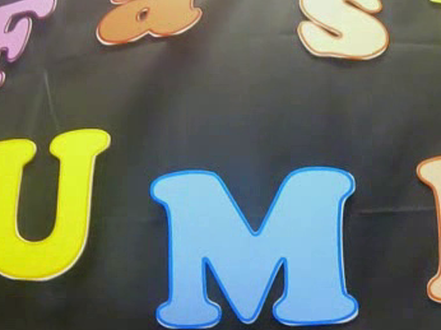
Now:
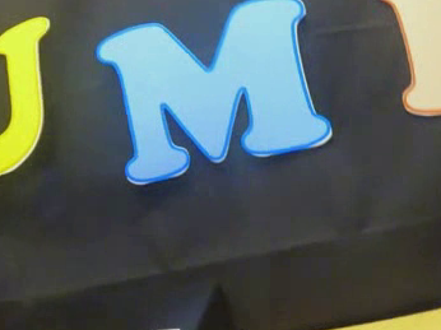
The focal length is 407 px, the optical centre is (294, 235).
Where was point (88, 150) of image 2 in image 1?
[123, 280]
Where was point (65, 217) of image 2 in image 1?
out of view
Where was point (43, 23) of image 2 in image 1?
[104, 138]
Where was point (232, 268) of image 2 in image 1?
out of view
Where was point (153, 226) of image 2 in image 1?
out of view
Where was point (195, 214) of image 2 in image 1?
out of view
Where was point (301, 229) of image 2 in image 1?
out of view
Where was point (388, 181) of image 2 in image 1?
out of view
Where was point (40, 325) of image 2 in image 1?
out of view
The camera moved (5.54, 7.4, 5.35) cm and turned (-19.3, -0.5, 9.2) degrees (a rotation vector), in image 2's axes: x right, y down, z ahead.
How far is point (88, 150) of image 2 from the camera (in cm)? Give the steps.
In image 1: (123, 280)
Lens distortion: too large to triangulate
Estimated depth ≈ 59.7 cm
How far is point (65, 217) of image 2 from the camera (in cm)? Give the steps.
In image 1: out of view, so can't triangulate
Estimated depth ≈ 63.0 cm
